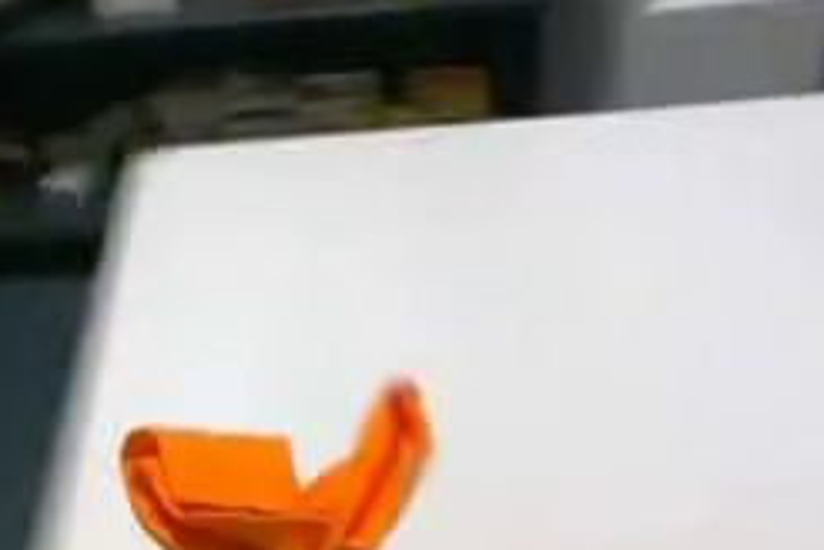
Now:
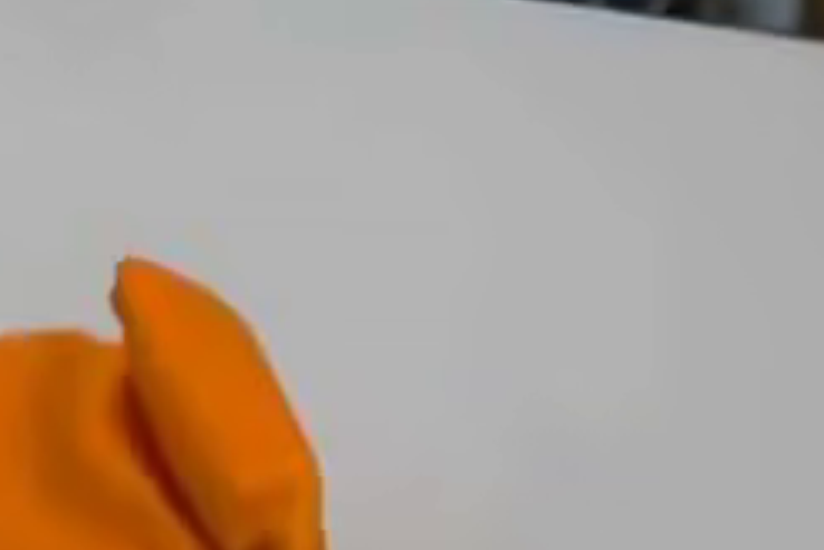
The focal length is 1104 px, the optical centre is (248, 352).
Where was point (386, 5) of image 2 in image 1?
out of view
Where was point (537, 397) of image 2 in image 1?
out of view
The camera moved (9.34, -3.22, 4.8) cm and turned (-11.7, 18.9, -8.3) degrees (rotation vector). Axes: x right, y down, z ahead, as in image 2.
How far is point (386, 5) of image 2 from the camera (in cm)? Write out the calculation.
In image 1: out of view, so can't triangulate
Depth by eye ≈ 59.5 cm
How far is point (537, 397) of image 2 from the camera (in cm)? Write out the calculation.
In image 1: out of view, so can't triangulate
Depth by eye ≈ 43.1 cm
